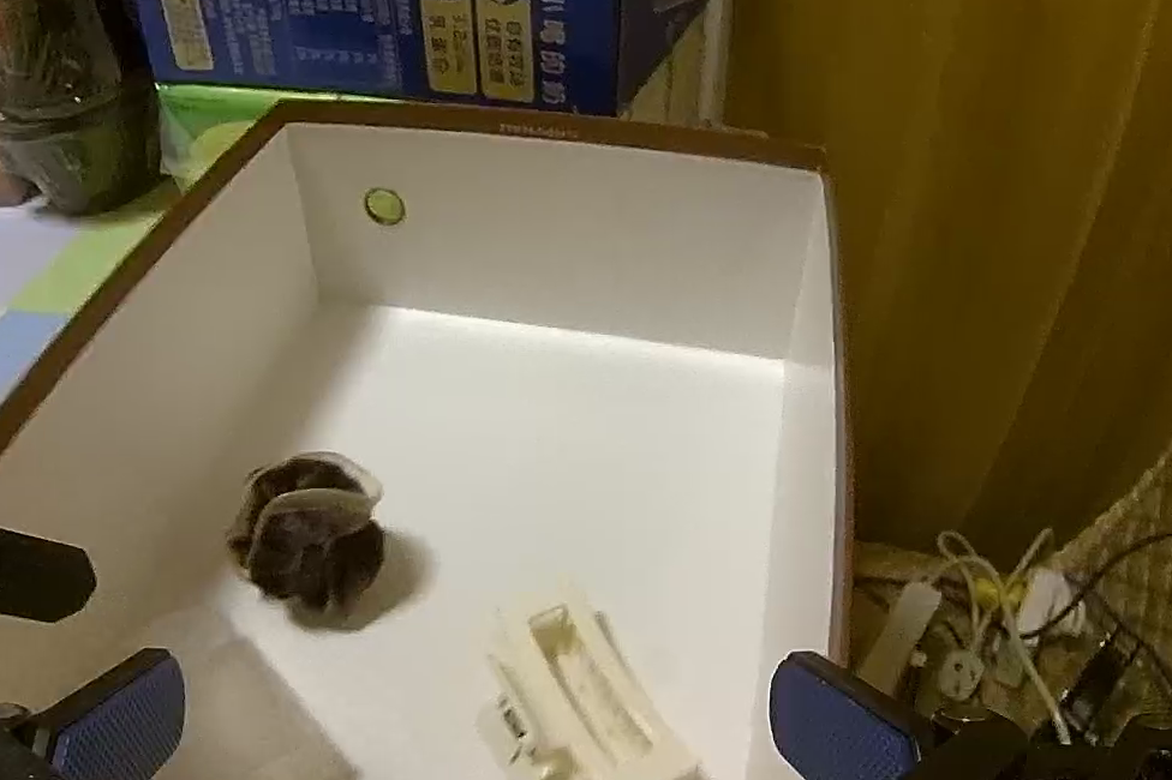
If a cover slid in from the right edge of the image, would the cream hair clip be hidden after or before the dark scrunchie? Answer: before
Suppose a pointer is wrongly resting on the dark scrunchie instead of the cream hair clip. To fix it, should it slide left or right in the picture? Answer: right
Does a leftward nudge carry the dark jar away from the centre or toward the centre of the image? Answer: away from the centre
A laser rangefinder at the camera fires one pulse that strikes both the dark jar and the dark scrunchie. Does the reflection off the dark jar come back earlier? Answer: no
